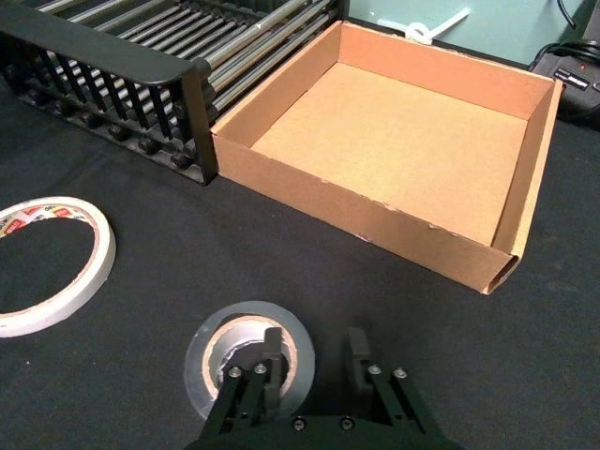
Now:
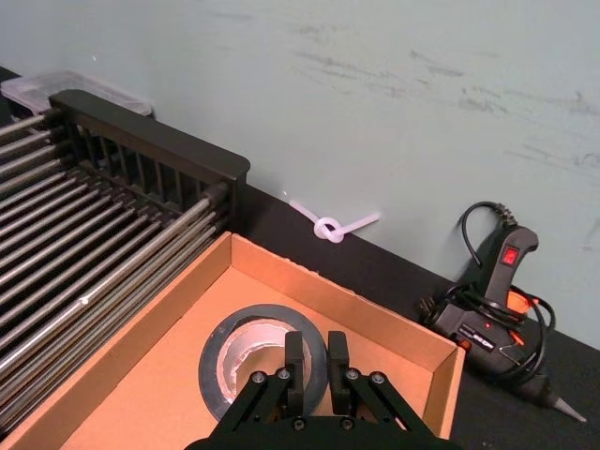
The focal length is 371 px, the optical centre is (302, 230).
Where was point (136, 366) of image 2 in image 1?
[280, 118]
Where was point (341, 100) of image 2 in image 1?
out of view
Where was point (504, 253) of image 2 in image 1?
out of view
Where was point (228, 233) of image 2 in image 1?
[339, 22]
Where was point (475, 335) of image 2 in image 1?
[570, 77]
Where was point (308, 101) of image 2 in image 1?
out of view
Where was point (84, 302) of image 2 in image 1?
[257, 28]
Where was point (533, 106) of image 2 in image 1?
out of view
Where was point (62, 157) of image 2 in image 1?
out of view
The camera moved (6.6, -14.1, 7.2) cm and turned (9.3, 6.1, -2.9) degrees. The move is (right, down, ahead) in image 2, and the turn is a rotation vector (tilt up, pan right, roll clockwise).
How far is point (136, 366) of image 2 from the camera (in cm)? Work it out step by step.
Match in image 1: (280, 118)
Lens distortion: small
With the camera's turn undone = (280, 118) rotated by (-9.3, -6.1, 2.9) degrees = (245, 178)
Parallax in y = 178 - 366 = -188 px
Pixels from centre = 178 - 230 = -52 px
Depth = (focal length * move down - pixels from centre * move ahead) / parallax = (371 * (-14.1) - (-52) * 7.2) / (-188) = (-5231.1 - (-374.4)) / (-188) = -4856.7 / (-188) = 25.8 cm
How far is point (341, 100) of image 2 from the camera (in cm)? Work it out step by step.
Match in image 1: out of view, so can't triangulate
Depth by eye: about 30.8 cm
